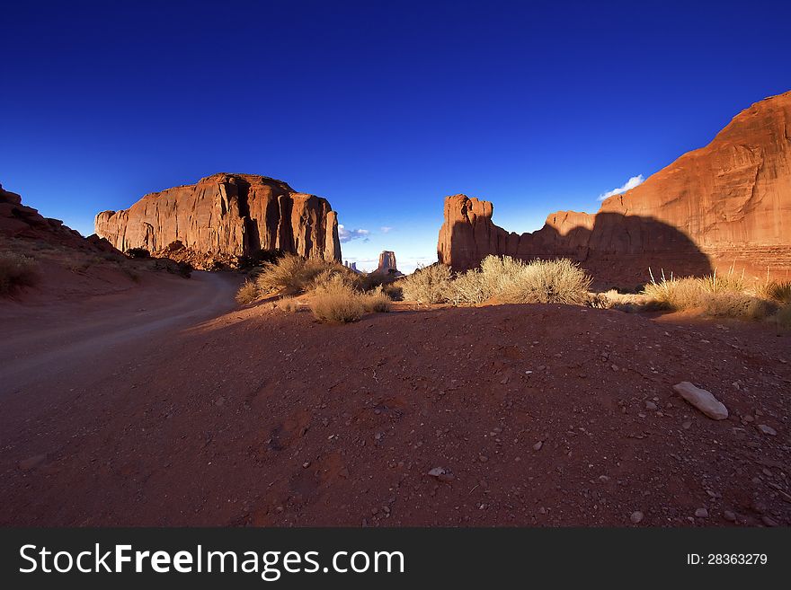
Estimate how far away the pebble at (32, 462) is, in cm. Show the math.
Edges: (19, 468), (46, 456)
Actual size ≈ 25.5 cm
Apparent size = √((46 − 19)² + (468 − 456)²) = 30 px
Focal length ≈ 320 px
Depth = focal length × actual size / apparent size = 320 × 25.5 / 30 = 272.0 cm
